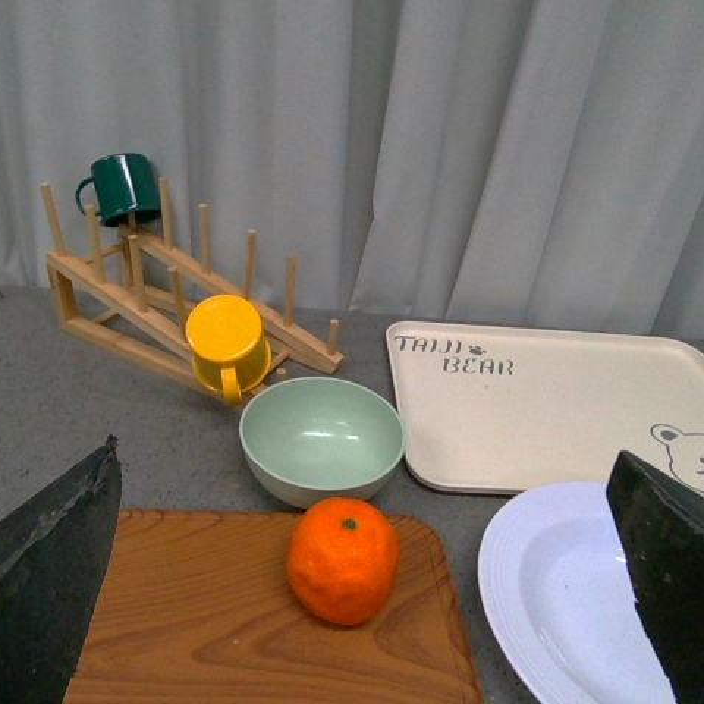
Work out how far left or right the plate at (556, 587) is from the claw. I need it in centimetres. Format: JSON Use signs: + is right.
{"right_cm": 17.2}

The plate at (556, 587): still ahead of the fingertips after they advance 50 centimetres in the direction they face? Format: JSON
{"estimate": false}

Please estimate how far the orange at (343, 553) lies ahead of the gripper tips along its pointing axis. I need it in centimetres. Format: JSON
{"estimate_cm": 17.0}

